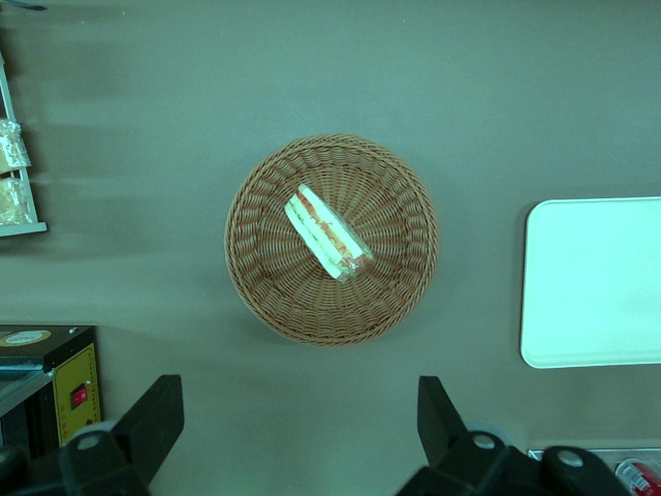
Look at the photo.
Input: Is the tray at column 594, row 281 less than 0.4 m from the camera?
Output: No.
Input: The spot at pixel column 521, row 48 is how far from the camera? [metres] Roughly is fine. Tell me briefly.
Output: 0.56 m.
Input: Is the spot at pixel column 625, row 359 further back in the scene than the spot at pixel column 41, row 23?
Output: Yes.
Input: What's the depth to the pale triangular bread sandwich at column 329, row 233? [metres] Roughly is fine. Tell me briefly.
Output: Close to 0.50 m.
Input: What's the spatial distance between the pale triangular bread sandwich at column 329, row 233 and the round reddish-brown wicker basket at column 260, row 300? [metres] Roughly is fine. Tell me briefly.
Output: ~0.15 m
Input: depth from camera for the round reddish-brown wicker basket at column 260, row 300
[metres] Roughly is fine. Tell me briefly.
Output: About 0.57 m.
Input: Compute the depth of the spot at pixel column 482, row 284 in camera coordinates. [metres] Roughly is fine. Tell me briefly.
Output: About 0.62 m from the camera.
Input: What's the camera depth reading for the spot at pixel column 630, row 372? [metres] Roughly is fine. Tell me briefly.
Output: Around 0.65 m.
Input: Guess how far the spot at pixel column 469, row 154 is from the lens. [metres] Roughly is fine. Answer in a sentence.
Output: It's about 0.59 m away.
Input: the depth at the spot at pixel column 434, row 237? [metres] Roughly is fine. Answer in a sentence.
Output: That's 0.55 m.
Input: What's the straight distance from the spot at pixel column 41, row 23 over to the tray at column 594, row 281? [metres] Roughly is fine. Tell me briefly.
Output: roughly 0.88 m
